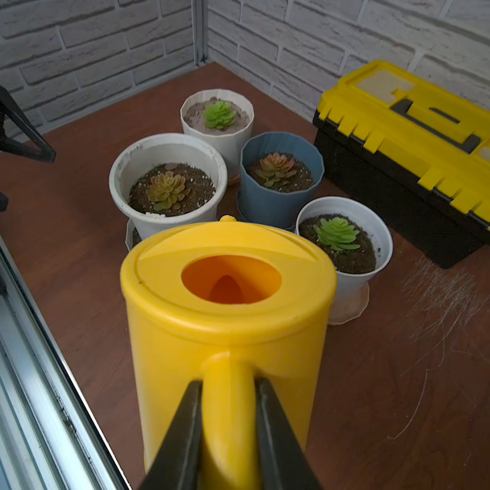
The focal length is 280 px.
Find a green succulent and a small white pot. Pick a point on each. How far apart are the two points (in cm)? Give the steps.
Green succulent: at (337, 233), depth ≈ 39.5 cm
Small white pot: at (171, 147), depth ≈ 45.2 cm
Offset across the image ≈ 28.4 cm
Depth offset = 45.2 − 39.5 = 5.7 cm
Straight-line distance = √(offset across the image² + depth offset²) = √(28.4² + 5.7²) = 29.0 cm
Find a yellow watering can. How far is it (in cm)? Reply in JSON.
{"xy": [266, 301], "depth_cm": 8.5}
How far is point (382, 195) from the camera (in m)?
0.514
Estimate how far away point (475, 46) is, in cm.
45.2
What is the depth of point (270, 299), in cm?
8.7
